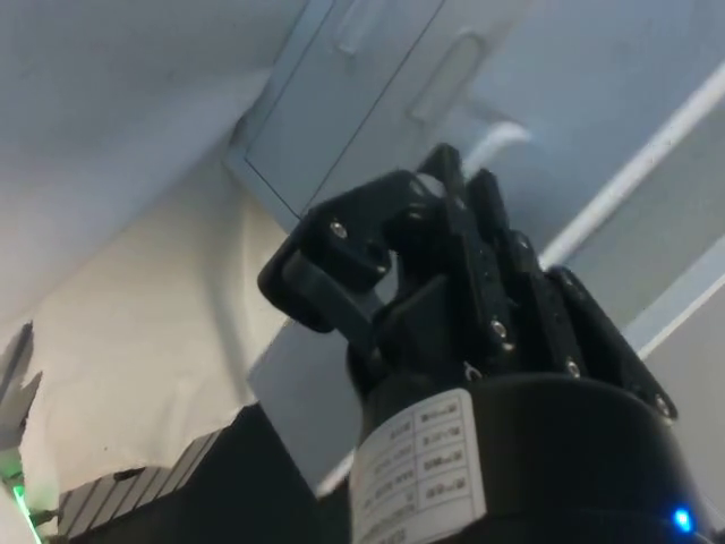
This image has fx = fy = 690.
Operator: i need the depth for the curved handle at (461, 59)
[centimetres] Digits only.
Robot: 45.4
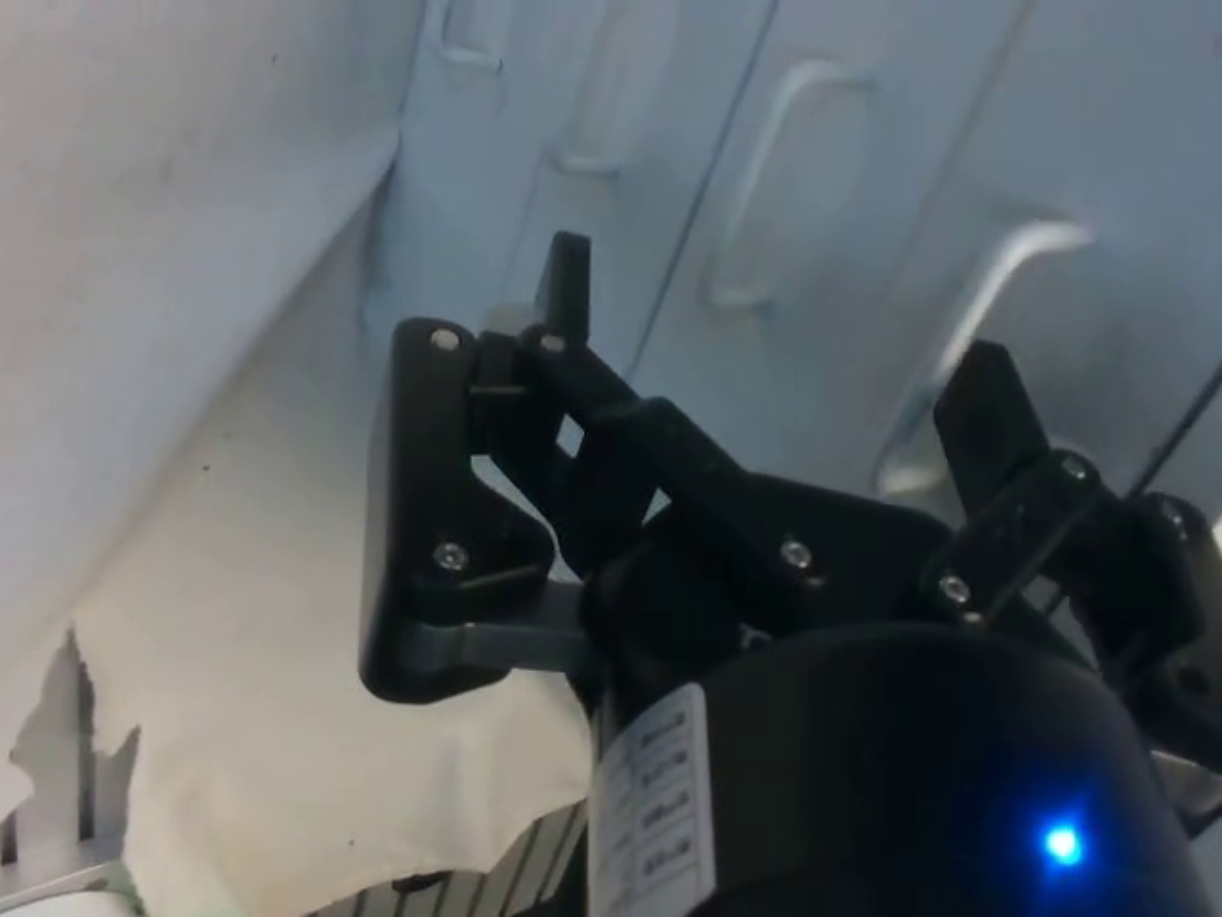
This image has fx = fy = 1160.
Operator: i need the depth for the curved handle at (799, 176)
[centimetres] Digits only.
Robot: 29.9
